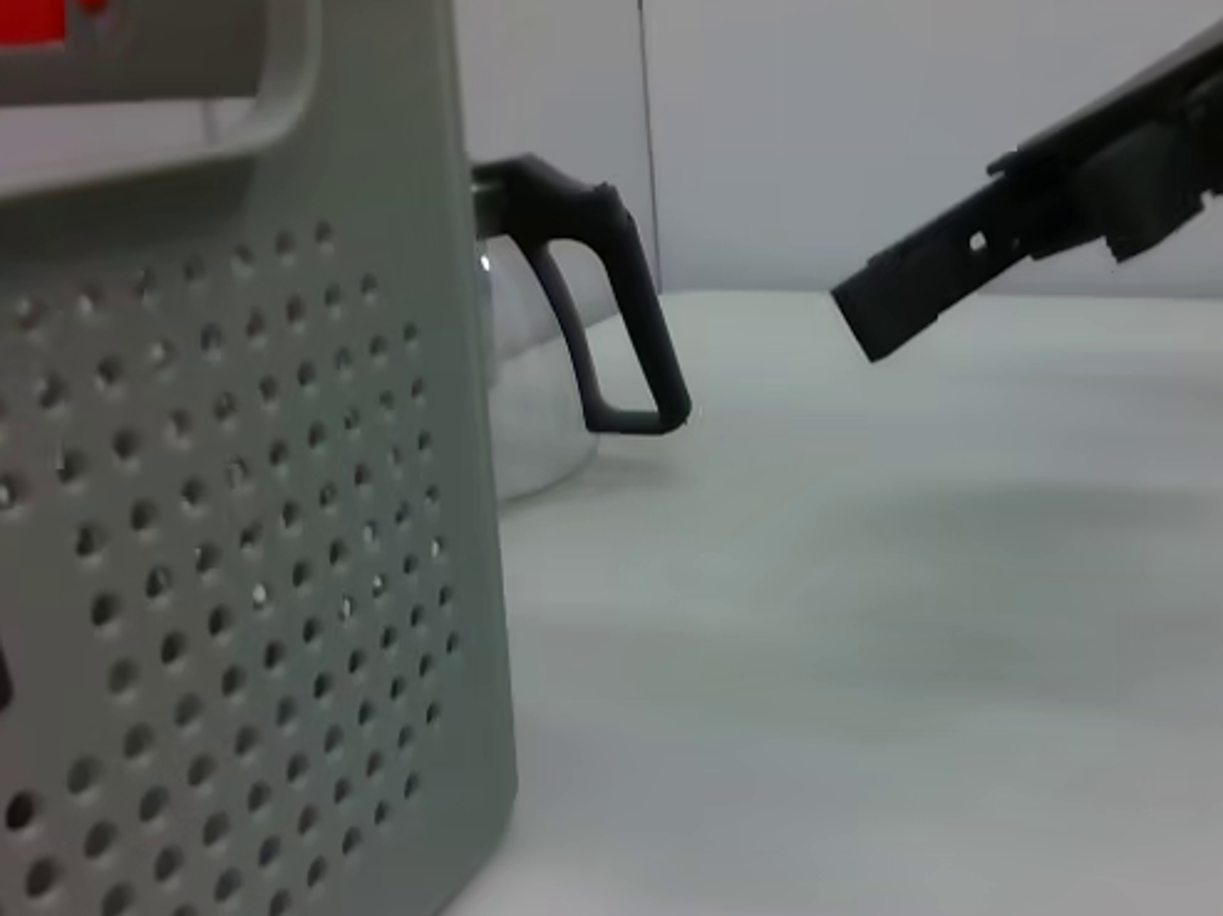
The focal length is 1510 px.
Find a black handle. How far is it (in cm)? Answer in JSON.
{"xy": [532, 204], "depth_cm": 53.0}
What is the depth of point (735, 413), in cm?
65.8
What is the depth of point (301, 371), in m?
0.25
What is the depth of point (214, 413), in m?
0.23
